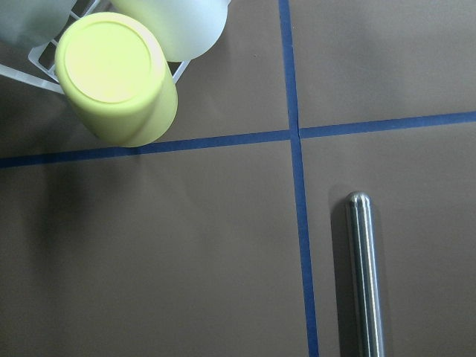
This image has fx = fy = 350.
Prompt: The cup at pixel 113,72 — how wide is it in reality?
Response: 56 millimetres

